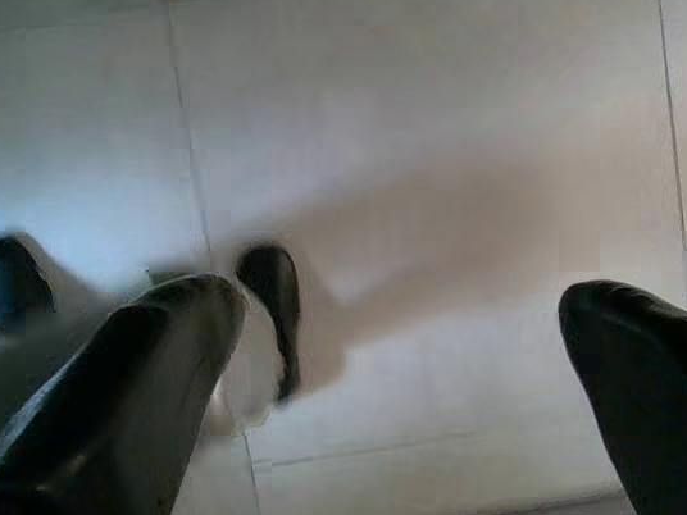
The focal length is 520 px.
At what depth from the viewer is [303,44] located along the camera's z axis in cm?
58.7

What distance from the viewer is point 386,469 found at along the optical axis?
0.662 m

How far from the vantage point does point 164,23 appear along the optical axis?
0.585 meters

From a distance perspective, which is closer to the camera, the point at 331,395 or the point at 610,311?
the point at 610,311

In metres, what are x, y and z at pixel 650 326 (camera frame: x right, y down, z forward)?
(0.046, 0.010, 0.076)

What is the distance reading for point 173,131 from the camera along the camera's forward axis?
0.603 metres

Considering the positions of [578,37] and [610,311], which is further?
[578,37]

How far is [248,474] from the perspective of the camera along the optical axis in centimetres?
66.2

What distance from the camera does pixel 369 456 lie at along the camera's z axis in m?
0.660

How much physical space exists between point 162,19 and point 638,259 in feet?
2.089

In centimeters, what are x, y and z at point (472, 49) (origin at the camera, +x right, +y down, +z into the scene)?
(14.8, -24.1, 58.6)

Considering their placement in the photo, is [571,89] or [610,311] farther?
[571,89]

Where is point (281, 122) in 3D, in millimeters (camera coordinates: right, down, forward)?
(-73, -158, 600)

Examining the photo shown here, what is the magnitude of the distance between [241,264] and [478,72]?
359 millimetres

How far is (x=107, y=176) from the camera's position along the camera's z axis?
61.0 centimetres

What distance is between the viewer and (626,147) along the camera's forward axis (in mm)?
606

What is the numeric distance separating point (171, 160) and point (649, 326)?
601 mm

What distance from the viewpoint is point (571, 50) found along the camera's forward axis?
0.589 metres

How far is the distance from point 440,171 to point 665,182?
278mm

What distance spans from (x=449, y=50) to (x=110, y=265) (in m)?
0.475

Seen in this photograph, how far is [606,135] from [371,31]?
306 millimetres
